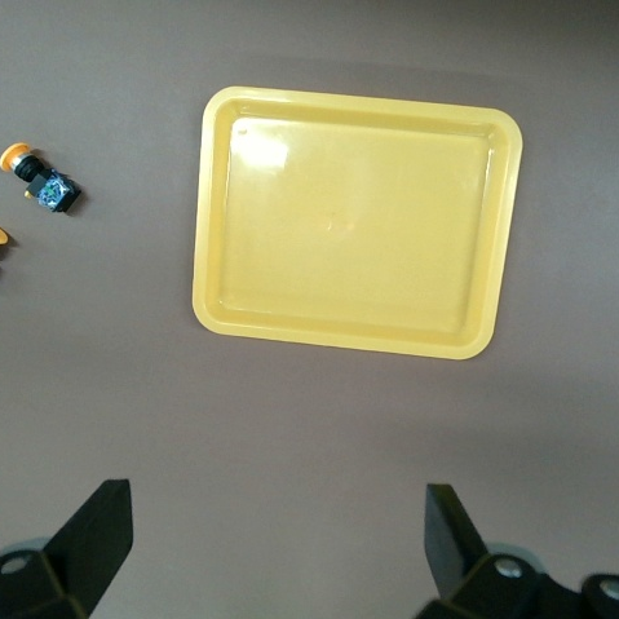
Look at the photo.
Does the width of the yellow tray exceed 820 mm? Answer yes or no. No.
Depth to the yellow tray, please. 560 mm.
